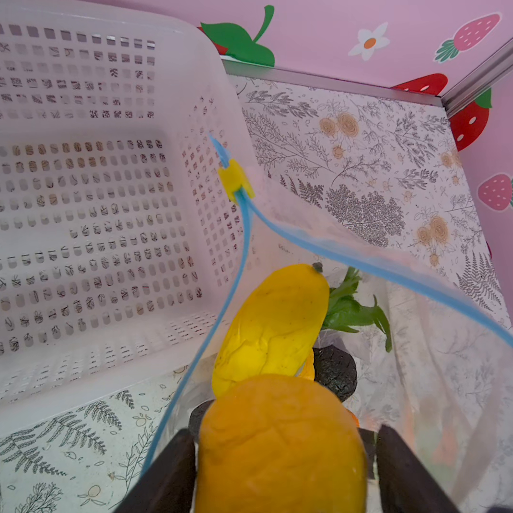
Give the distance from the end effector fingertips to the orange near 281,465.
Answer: 1.6 cm
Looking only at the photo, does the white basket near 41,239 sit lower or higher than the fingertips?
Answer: higher
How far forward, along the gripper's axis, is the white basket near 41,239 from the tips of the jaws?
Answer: 20.5 cm
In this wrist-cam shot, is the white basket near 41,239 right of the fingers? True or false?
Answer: false
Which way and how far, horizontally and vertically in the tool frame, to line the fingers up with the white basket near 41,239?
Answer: left: 21.7 cm, then down: 2.4 cm
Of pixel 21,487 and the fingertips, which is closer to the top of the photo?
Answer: the fingertips
